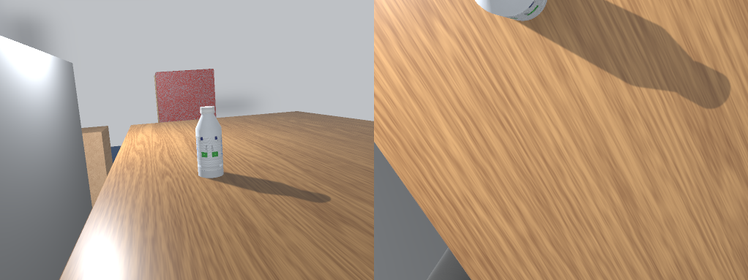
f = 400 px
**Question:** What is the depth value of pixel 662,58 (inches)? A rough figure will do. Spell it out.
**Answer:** Seventeen inches

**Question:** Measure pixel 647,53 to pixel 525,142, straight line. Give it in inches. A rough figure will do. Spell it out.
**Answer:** Seven inches

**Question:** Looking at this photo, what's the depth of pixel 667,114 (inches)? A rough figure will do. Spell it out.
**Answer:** Eighteen inches

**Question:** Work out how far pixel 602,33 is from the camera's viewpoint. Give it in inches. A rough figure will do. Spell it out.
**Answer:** Seventeen inches

